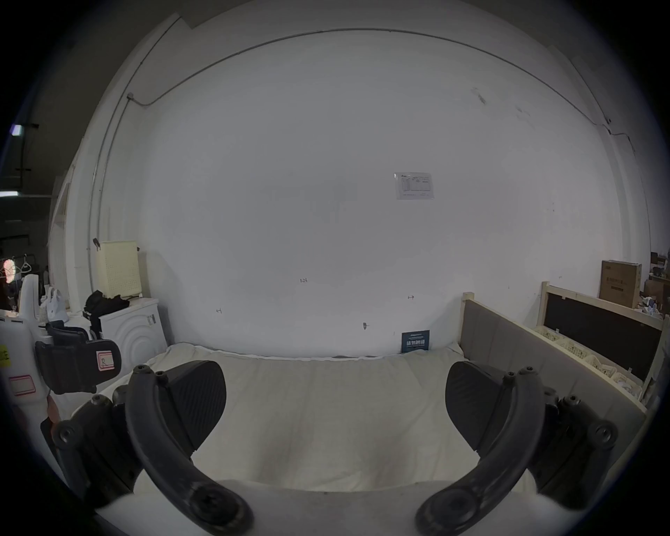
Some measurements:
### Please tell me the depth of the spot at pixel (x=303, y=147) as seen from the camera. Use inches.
41.0

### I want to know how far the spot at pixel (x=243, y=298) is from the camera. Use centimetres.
116.7

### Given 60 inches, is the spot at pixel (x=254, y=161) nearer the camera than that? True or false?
True.

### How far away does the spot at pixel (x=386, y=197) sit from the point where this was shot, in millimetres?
1043

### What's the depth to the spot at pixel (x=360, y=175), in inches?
40.9

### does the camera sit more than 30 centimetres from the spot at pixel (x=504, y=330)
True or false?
True.

